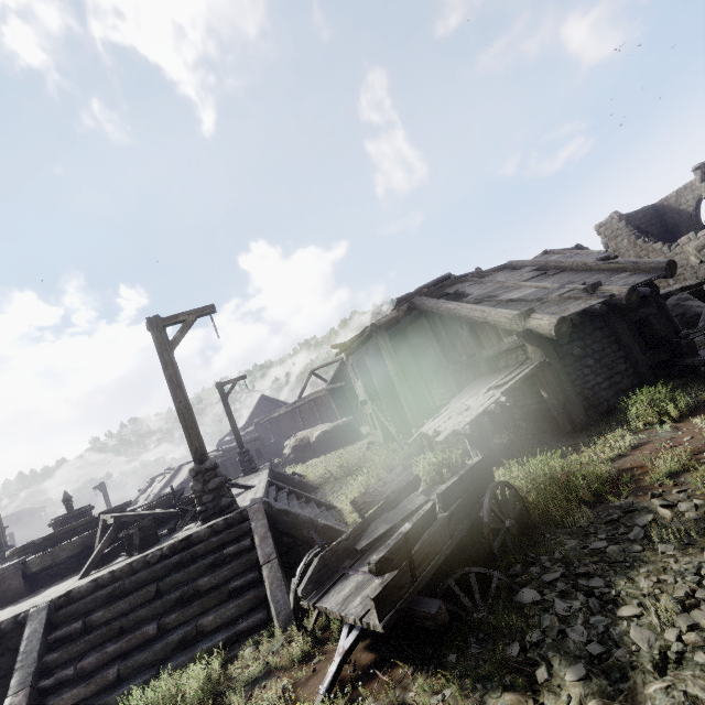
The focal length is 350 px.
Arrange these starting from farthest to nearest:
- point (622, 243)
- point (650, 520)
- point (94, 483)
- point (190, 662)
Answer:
point (94, 483), point (622, 243), point (190, 662), point (650, 520)

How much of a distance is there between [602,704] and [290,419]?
38235 mm

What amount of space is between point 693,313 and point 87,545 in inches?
969

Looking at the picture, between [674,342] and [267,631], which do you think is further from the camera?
[674,342]

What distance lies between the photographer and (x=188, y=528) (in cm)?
795

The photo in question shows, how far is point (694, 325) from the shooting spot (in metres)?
16.1

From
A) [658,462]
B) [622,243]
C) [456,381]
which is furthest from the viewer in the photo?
[622,243]

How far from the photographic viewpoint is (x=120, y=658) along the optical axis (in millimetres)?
5387

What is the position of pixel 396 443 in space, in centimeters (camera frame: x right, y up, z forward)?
(204, -426, 1653)

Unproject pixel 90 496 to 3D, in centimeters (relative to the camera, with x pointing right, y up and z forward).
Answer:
(-5191, -2852, 6994)

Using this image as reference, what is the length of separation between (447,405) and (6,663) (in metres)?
10.4

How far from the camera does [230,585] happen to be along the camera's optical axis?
5848 mm

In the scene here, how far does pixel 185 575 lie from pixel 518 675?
5.42m

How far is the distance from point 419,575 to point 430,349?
11.5 m

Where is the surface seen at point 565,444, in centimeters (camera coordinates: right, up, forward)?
(486, -210, 804)

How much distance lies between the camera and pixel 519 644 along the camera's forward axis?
329 centimetres

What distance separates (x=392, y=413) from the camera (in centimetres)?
1545

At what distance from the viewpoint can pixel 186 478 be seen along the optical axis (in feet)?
82.1

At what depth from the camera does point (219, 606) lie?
18.9ft

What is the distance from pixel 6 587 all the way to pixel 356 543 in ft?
29.0

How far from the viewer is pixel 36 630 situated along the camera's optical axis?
5586mm

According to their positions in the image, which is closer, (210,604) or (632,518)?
(632,518)

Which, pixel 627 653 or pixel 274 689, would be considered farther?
pixel 274 689
